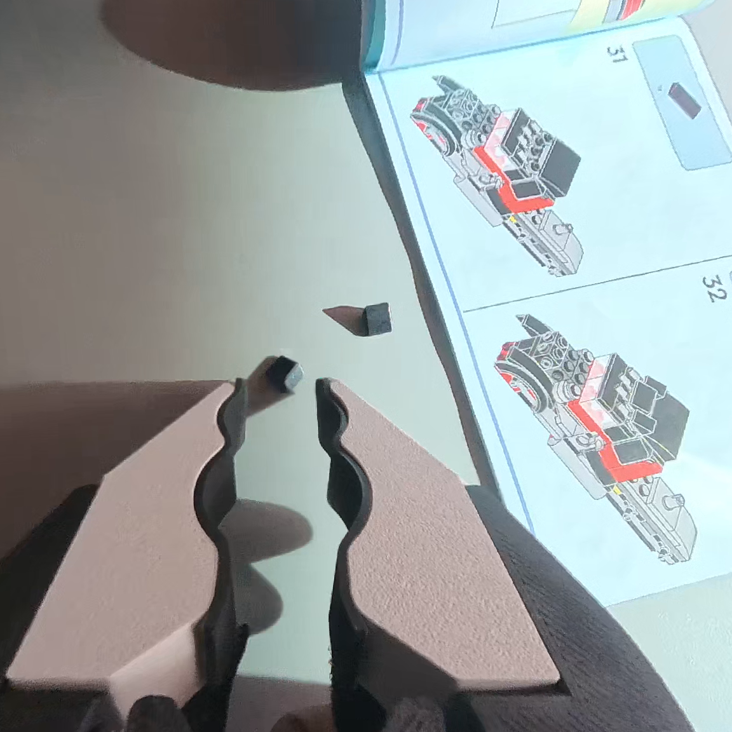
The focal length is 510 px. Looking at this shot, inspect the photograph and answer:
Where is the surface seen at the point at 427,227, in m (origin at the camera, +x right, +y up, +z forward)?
(0.018, 0.045, 0.189)

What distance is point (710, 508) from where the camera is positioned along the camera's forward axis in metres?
0.170

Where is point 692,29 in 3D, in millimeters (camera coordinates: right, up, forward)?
(121, 126, 242)

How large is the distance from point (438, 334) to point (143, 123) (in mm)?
128

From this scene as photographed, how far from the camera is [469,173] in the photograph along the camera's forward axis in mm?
199

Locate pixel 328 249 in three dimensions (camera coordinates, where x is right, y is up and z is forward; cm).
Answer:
(-1.5, 3.7, 18.0)

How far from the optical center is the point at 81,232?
16.5cm

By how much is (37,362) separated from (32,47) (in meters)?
0.123

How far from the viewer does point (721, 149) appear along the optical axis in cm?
22.2

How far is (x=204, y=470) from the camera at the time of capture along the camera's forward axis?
9.3 centimetres

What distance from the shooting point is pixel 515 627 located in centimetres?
7.1

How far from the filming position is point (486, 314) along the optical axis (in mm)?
181

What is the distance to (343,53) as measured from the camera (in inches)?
8.31

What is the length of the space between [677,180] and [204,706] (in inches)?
9.22

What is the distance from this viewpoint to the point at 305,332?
0.167 m
